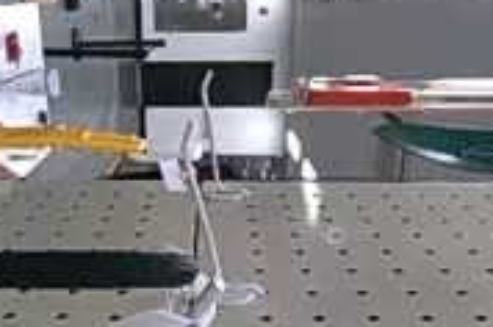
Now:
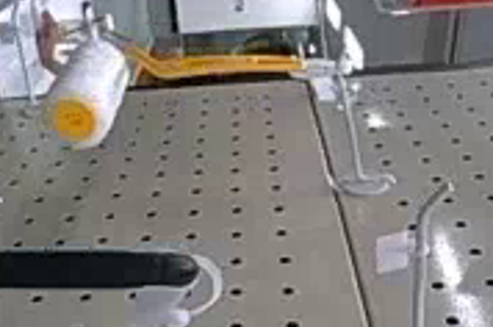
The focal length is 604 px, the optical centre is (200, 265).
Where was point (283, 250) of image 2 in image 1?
out of view
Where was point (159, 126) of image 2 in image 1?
[19, 217]
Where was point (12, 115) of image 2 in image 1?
out of view
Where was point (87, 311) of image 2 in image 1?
out of view
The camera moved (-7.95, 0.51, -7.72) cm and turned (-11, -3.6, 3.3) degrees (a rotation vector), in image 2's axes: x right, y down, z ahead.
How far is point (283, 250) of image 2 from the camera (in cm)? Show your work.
In image 1: out of view, so can't triangulate
Depth by eye ≈ 37.4 cm
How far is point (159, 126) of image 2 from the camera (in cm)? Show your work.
In image 1: (19, 217)
Lens distortion: small
With the camera's turn undone = (19, 217) rotated by (11, 3.6, -3.3) degrees = (49, 109)
Shift in x = 49 - 159 = -110 px
Pixels from centre = 49 - 200 = -151 px
Depth = (focal length · move right - pixels from centre · move ahead) / shift = (604 · (-7.95) - (-151) · (-7.72)) / (-110) = (-4801.8 - 1165.72) / (-110) = -5967.52 / (-110) = 54.3 cm
